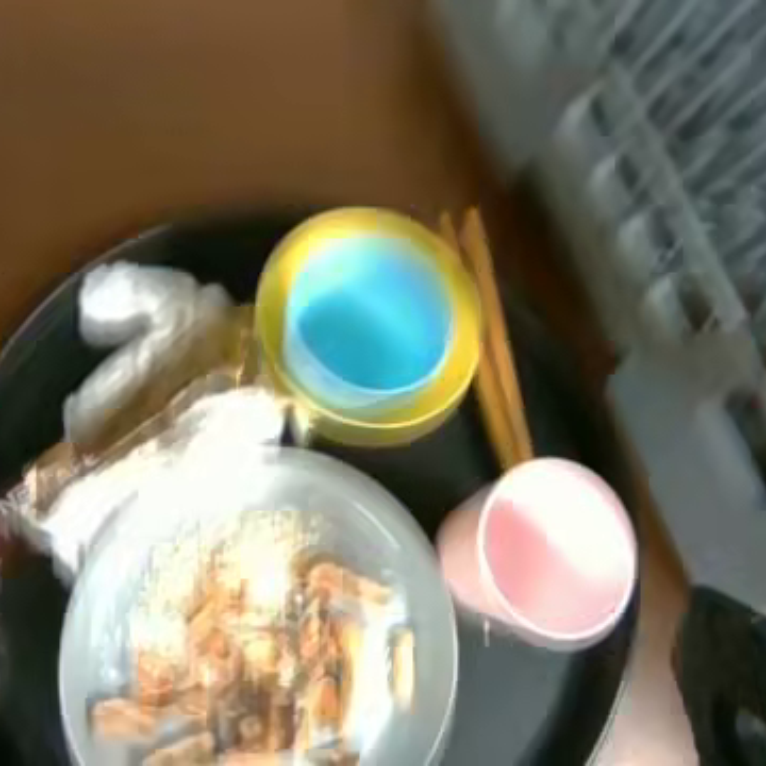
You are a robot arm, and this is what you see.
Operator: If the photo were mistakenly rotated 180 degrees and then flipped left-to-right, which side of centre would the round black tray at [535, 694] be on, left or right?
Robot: right
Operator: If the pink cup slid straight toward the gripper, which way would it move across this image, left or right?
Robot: left
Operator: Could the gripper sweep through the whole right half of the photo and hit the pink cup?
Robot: yes
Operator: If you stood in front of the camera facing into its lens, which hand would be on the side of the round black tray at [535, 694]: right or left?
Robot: left
